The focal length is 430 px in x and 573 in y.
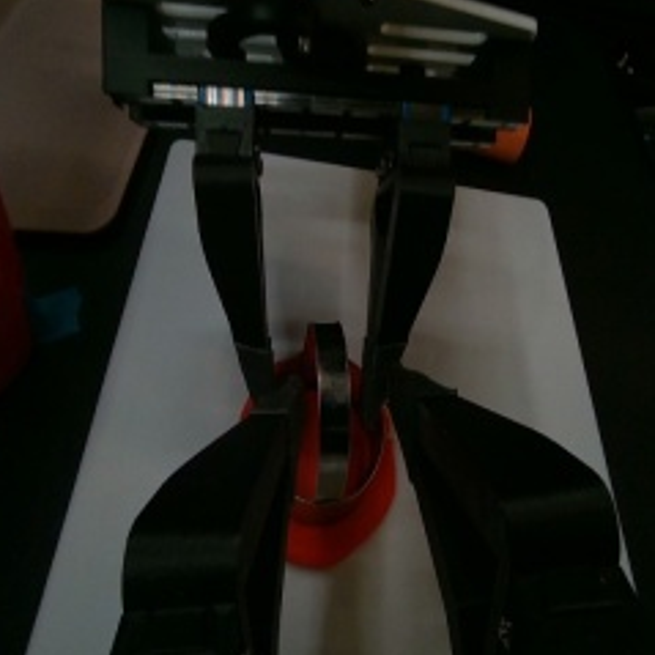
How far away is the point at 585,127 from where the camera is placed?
1.056ft

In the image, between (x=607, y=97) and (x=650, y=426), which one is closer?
(x=650, y=426)

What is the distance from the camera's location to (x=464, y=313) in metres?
0.240

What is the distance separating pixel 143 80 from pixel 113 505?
0.131 metres

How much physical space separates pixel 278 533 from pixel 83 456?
123 mm

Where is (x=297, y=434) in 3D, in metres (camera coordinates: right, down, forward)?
(-0.010, 0.026, 0.139)

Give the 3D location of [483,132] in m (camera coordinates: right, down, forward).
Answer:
(0.052, -0.048, 0.139)

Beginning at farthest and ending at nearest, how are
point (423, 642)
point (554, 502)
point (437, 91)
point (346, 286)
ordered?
1. point (346, 286)
2. point (423, 642)
3. point (437, 91)
4. point (554, 502)

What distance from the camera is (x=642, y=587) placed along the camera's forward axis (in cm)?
18.9

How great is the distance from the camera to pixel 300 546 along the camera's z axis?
0.172m

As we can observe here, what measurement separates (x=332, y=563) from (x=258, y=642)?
82mm

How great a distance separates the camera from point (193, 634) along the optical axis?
0.224 ft

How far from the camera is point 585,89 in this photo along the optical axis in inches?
13.48

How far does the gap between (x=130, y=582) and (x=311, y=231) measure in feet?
0.652

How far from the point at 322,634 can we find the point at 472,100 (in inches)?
6.18

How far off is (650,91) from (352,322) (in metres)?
0.323

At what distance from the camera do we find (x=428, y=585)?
0.594 ft

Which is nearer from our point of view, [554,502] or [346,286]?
[554,502]

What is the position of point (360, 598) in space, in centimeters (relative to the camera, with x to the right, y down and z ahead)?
(1.4, 8.4, 17.6)

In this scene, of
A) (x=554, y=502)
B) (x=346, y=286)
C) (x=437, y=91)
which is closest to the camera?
(x=554, y=502)

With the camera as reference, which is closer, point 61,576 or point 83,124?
point 61,576

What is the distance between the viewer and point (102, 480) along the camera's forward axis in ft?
0.612

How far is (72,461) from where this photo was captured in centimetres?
19.0
